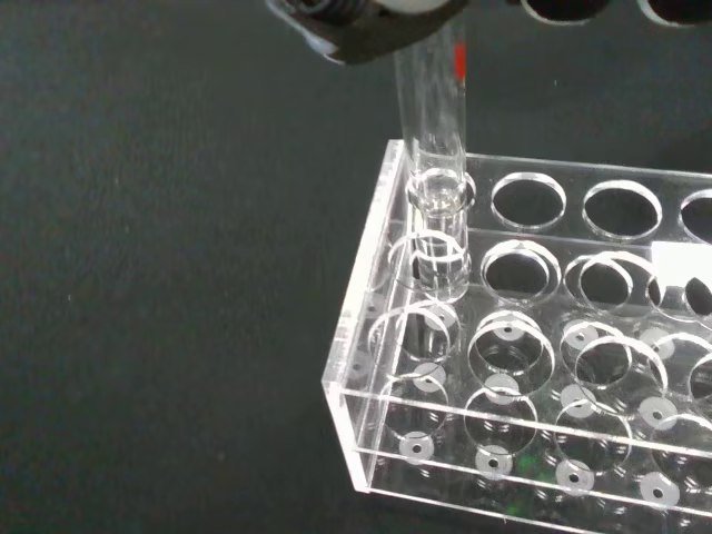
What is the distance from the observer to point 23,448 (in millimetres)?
234

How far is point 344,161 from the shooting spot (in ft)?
0.978

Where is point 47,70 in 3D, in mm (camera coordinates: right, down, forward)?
(-160, -102, 351)

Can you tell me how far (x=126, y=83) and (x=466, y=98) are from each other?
16.7cm

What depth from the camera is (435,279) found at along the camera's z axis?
0.209 metres

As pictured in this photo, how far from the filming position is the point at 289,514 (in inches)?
8.43

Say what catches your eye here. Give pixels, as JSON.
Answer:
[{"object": "rack", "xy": [524, 367]}, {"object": "clear glass test tube", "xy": [432, 122]}]

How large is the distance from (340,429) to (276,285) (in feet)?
0.319

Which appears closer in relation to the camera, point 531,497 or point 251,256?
point 531,497

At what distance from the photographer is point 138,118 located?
0.325 metres

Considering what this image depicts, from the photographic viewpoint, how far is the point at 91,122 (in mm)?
326

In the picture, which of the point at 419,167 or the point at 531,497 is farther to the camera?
the point at 531,497

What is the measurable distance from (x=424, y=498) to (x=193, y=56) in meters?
0.249

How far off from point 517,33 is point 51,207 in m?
0.233

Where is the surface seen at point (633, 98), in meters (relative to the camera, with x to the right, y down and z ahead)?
(0.122, -0.076, 0.306)

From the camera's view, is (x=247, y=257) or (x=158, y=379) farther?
(x=247, y=257)

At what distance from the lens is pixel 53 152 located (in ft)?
1.037

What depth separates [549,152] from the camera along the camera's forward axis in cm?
29.1
